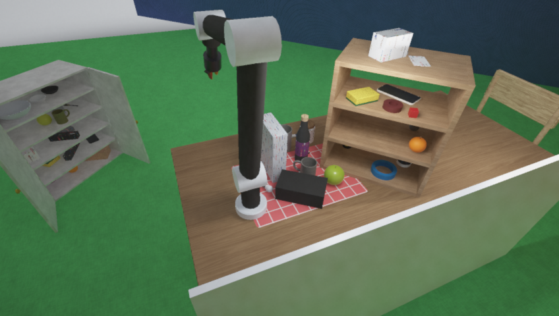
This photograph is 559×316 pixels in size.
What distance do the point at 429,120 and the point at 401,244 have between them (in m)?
0.429

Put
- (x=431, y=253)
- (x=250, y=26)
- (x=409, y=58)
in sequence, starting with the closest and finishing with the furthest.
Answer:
(x=250, y=26) < (x=409, y=58) < (x=431, y=253)

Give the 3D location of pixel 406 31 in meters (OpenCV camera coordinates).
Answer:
(0.423, -0.421, 0.959)

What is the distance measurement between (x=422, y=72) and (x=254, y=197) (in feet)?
2.253

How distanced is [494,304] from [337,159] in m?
1.174

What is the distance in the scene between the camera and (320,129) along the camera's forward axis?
4.941 feet

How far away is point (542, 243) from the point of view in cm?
180.3

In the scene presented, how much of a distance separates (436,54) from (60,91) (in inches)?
88.37

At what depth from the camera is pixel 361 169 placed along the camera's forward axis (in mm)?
1250

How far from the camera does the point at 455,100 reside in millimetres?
966

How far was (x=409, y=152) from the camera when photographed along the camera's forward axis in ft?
3.599

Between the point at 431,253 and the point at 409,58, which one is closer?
the point at 409,58

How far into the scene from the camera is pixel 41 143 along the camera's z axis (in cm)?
198.2

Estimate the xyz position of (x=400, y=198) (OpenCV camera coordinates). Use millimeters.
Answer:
(483, 162, 1148)

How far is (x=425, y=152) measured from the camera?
109.9 cm

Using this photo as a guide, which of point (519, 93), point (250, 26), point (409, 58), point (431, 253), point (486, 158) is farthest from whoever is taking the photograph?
point (519, 93)

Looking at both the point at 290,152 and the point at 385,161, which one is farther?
the point at 290,152

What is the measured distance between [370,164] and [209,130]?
1765 mm

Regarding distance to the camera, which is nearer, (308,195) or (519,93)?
(308,195)

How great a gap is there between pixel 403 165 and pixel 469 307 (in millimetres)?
900

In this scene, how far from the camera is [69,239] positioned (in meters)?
1.754

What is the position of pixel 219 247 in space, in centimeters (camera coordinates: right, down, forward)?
(-20.0, 30.0, 96.4)

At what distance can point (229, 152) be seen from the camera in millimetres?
1346
